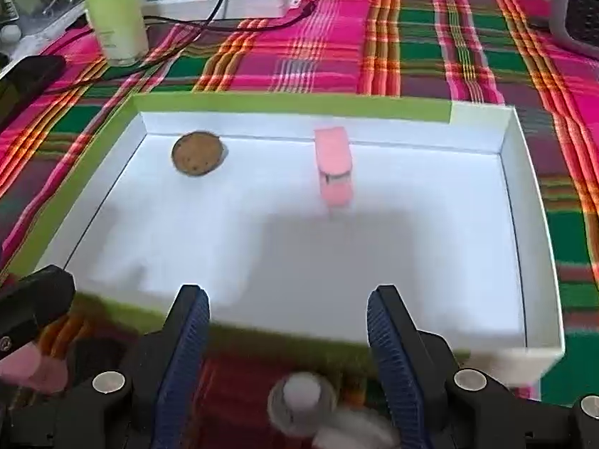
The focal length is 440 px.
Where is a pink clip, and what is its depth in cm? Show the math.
Location: (332, 148)
Edges: (330, 128), (339, 206)
Size in the image = sqrt((339 - 330)**2 + (206 - 128)**2) = 79 px
Actual size ~ 4.3 cm
Depth = focal length * actual size / size in the image = 440 * 4.3 / 79 = 23.9 cm
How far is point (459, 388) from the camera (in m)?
0.07
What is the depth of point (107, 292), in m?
0.21
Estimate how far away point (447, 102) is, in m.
0.23
